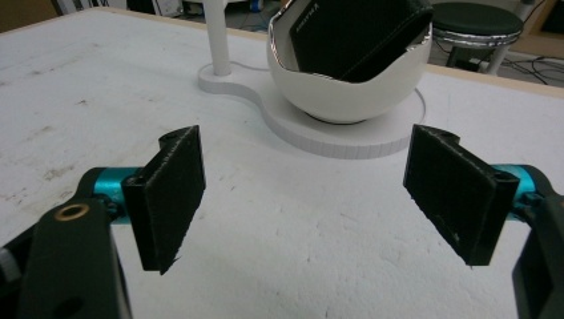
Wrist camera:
1. Checking: how far is the spot at pixel <202, 31> from my camera right now (m)?
0.476 m
2. Checking: how far is the spot at pixel <264, 305> from my camera right now (m)?
0.158 m
3. Checking: how far is the spot at pixel <562, 164> from my camera right now (m)?
0.248 m
4. Checking: how far is the spot at pixel <281, 142> from my camera right now (m)?
0.264 m
5. Checking: how far is the spot at pixel <366, 196> from my camera right now (m)?
0.217 m
6. Checking: how far is the spot at pixel <379, 200> from my camera right now (m)?
0.214 m
7. Find the depth of the spot at pixel <415, 39>. Report lengths in m.
0.194 m
8. How much distance lies between the spot at pixel <202, 31> and the spot at pixel <281, 142>, point to point (m)?
0.318 m
